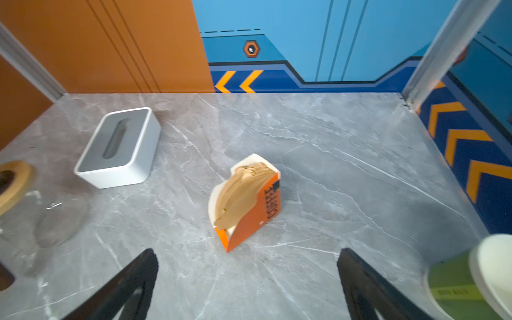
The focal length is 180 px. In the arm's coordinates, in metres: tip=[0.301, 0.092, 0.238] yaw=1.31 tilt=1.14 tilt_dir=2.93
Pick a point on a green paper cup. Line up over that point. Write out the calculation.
Green paper cup: pixel (457, 287)
Spot straight below the gripper: (263, 288)
Error right in the image ≈ 0.223 m
Error up in the image ≈ -0.006 m
Image right, in the arm's axes = (cos(yaw), sin(yaw)) = (cos(1.31), sin(1.31)) = (0.258, 0.966)
Image up, in the arm's axes = (-sin(yaw), cos(yaw)) = (-0.966, 0.258)
Move = error right * image right + error up * image up = 0.223 * (0.258, 0.966) + (-0.006) * (-0.966, 0.258) = (0.063, 0.214) m
Target = tip + move = (0.301, 0.092) + (0.063, 0.214) = (0.364, 0.306) m
Length of the move = sqrt(0.063^2 + 0.214^2) = 0.223 m
Lined up to begin with (within 0.02 m)? 0.223 >= 0.02, so no
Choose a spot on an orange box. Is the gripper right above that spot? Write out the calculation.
Orange box: pixel (265, 209)
Spot straight below the gripper: (263, 288)
Error right in the image ≈ 0.011 m
Error up in the image ≈ 0.095 m
Image right, in the arm's axes = (cos(yaw), sin(yaw)) = (cos(1.31), sin(1.31)) = (0.258, 0.966)
Image up, in the arm's axes = (-sin(yaw), cos(yaw)) = (-0.966, 0.258)
Move = error right * image right + error up * image up = 0.011 * (0.258, 0.966) + 0.095 * (-0.966, 0.258) = (-0.089, 0.035) m
Target = tip + move = (0.301, 0.092) + (-0.089, 0.035) = (0.212, 0.127) m
Length of the move = sqrt((-0.089)^2 + 0.035^2) = 0.096 m
Lined up (within 0.02 m)? 0.096 >= 0.02, so no
